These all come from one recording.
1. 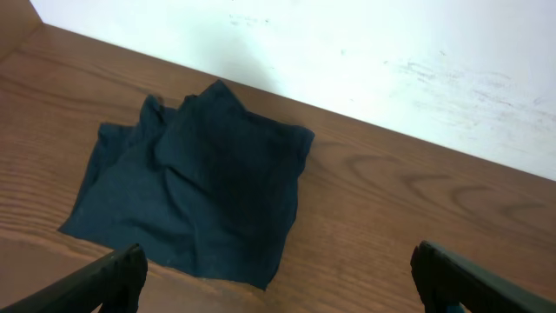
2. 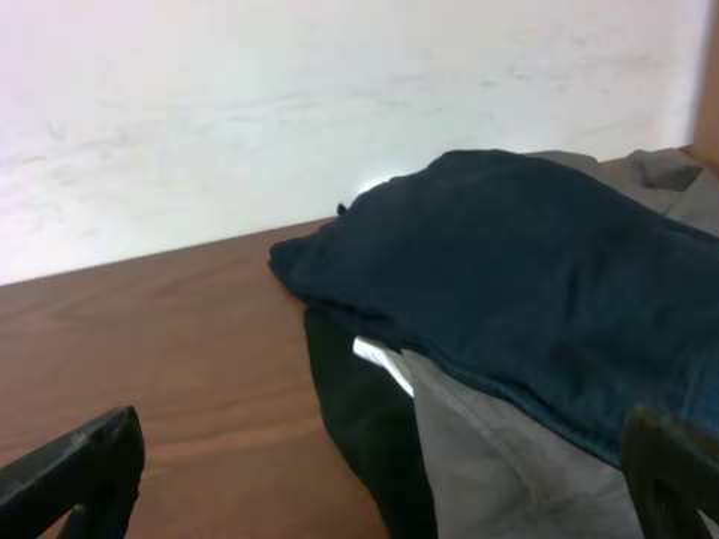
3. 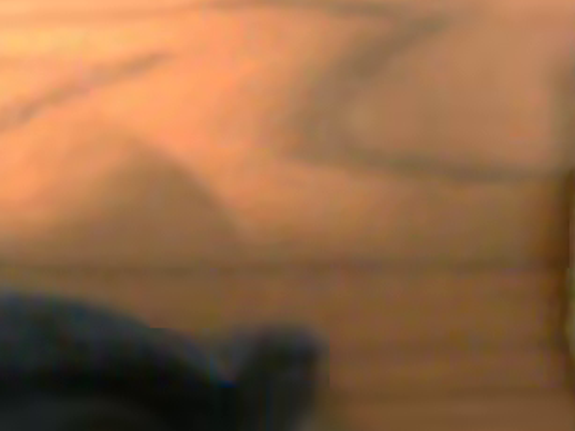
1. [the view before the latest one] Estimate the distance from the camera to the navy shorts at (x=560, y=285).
12.3 inches
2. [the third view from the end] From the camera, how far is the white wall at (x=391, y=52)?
16.3 inches
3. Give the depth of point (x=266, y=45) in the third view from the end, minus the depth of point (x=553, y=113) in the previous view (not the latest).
-5.7 inches
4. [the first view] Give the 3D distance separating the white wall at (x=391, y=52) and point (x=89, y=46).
20.7 inches
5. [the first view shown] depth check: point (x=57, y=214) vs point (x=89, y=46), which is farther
point (x=89, y=46)
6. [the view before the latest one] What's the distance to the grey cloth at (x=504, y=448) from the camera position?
9.5 inches
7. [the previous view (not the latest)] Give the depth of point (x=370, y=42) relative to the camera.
20.9 inches
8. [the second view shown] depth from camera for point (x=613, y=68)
23.0 inches
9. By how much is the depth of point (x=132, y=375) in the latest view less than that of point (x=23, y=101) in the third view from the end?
12.5 inches
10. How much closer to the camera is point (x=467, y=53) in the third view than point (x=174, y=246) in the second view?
17.6 inches
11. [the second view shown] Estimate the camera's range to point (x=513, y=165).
17.7 inches
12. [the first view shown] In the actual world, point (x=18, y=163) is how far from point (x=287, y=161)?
15.1 inches
